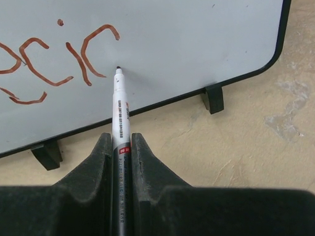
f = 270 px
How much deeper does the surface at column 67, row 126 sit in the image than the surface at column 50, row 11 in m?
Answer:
0.072
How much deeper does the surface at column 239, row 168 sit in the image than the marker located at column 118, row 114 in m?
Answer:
0.114
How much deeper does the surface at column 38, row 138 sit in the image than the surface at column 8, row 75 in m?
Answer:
0.050
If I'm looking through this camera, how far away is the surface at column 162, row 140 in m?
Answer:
0.259
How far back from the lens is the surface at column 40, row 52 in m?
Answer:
0.170
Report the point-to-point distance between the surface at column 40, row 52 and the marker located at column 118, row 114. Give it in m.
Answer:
0.075
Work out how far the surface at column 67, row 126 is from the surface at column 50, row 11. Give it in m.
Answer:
0.102
